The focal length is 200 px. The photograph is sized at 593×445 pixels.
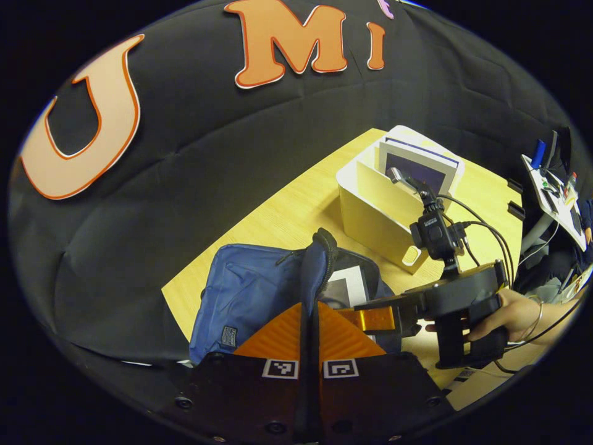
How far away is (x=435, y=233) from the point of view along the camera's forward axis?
0.169 meters

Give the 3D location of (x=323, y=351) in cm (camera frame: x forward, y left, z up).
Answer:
(7.7, -1.3, -7.2)

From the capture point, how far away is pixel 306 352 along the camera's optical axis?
0.255 feet

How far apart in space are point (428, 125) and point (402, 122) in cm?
20.5

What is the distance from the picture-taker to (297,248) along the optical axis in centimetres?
45.5

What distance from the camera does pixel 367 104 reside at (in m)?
0.608

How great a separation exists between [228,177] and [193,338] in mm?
377

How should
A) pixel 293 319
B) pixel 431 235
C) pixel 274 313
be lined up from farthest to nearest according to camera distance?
pixel 274 313
pixel 431 235
pixel 293 319

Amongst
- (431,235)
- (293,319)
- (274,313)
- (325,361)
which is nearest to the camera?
(325,361)

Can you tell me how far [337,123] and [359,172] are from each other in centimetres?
30.5

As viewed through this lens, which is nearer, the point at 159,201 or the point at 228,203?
the point at 159,201

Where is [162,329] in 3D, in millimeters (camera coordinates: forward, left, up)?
(391, 393, -346)

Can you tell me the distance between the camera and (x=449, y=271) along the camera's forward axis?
0.517 feet

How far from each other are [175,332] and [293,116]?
2.480 feet

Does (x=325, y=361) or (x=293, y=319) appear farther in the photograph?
(x=293, y=319)

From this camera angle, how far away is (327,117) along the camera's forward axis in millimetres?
507

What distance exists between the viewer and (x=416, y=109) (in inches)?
32.94

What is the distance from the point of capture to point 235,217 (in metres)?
0.504

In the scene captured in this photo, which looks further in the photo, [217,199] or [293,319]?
[217,199]

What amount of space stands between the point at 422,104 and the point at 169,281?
1.528 metres

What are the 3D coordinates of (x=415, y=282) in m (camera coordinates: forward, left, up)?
(0.347, -0.251, -0.143)

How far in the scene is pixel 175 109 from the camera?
220mm

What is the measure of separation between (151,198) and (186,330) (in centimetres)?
35.8
